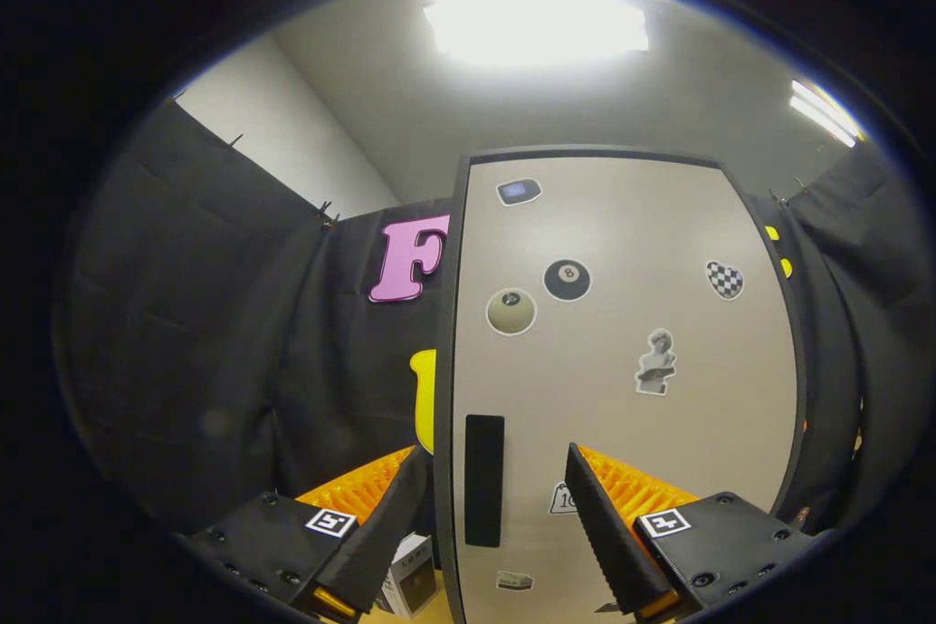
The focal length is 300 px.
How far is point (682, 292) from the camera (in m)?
0.213
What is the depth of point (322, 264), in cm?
85.9
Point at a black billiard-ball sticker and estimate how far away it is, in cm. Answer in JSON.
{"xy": [567, 281], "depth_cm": 23.3}
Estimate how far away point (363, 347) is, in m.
0.719
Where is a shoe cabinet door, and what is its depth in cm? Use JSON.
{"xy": [623, 391], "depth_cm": 20.1}
